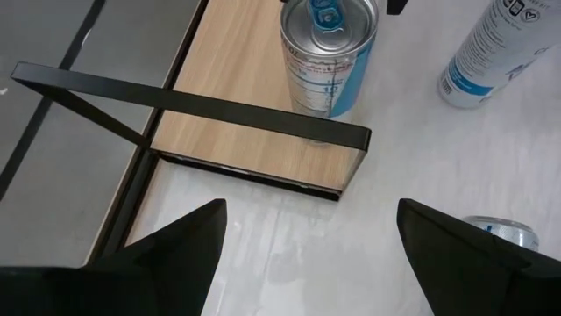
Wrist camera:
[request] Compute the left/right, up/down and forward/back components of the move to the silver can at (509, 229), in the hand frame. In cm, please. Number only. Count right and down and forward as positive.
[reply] 16.8, 7.0, 9.3
